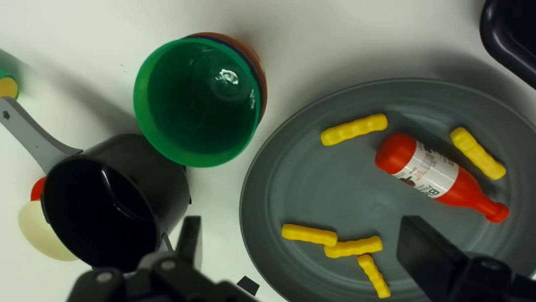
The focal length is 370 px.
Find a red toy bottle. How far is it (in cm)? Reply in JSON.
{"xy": [431, 172], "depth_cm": 28.0}
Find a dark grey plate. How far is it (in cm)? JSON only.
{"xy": [276, 145], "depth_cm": 31.1}
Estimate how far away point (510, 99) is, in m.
0.28
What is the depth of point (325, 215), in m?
0.35
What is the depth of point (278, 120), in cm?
32.9
